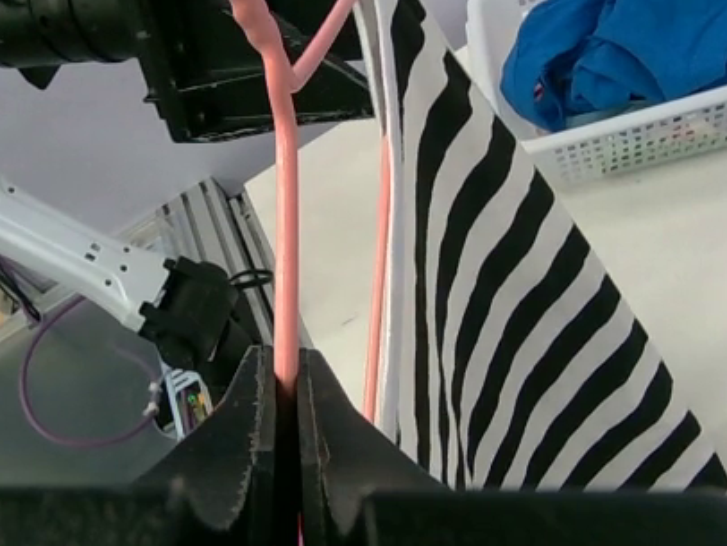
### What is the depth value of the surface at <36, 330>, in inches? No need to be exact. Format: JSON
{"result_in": 35}

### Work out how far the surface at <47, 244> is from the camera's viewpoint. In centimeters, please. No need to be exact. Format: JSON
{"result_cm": 57}

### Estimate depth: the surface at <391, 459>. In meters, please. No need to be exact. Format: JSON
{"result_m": 0.09}

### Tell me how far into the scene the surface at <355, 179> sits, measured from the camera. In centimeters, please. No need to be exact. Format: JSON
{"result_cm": 81}

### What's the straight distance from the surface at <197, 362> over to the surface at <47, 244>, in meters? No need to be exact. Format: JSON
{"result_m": 0.17}

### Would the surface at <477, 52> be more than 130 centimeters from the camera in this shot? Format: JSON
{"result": false}

